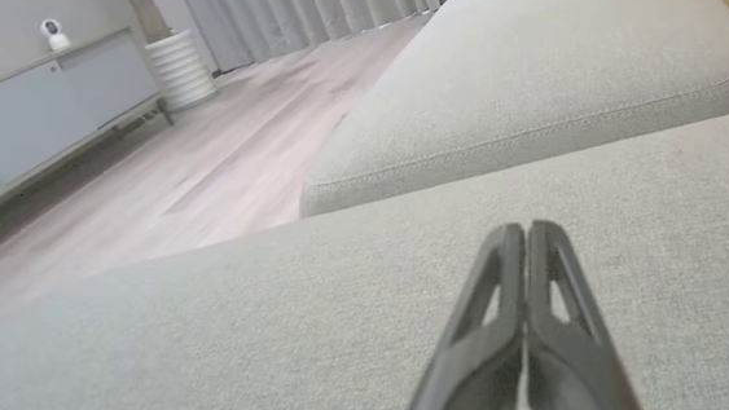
The depth of the surface at x=174, y=114 is 3.642 metres.
Of the surface at x=442, y=49 and the surface at x=719, y=133, the more distant from the viewpoint is the surface at x=442, y=49.
Relative to the camera, the surface at x=398, y=14 sits at a depth of 3.937 metres.
Between the surface at x=433, y=66 and the surface at x=113, y=150, the one more in the foreground is the surface at x=433, y=66.
